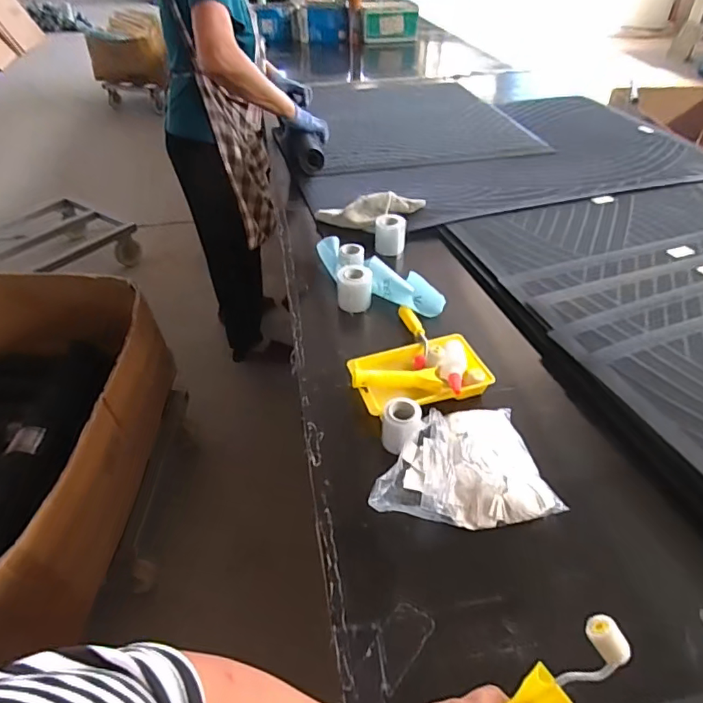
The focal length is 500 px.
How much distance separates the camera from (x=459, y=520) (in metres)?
0.616

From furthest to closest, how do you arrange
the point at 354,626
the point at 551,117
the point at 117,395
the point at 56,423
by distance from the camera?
the point at 551,117, the point at 56,423, the point at 117,395, the point at 354,626

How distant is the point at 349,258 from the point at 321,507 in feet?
1.756

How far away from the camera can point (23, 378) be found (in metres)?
1.644

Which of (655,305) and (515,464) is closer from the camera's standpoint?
(515,464)

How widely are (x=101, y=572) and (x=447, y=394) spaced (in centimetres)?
93.0

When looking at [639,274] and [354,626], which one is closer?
[354,626]

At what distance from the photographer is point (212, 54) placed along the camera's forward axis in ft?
4.064

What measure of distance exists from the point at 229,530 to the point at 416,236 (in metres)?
1.096

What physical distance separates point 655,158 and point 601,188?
1.138ft

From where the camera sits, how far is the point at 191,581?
152.8 centimetres

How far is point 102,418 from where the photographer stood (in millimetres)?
1138

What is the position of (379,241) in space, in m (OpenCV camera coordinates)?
(0.062, -0.243, 1.097)

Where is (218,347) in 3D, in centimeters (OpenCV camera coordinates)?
(-57.8, -1.8, 215.8)

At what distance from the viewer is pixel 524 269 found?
40.88 inches

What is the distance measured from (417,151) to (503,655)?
1.357 m

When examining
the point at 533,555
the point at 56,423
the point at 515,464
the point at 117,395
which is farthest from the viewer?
the point at 56,423

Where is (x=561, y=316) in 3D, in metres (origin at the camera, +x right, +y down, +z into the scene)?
(0.374, -0.062, 0.884)

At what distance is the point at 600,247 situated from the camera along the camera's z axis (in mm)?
1096

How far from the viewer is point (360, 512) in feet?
2.059

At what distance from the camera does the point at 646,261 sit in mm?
1038

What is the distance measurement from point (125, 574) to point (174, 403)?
1.781ft

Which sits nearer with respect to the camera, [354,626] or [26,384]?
[354,626]
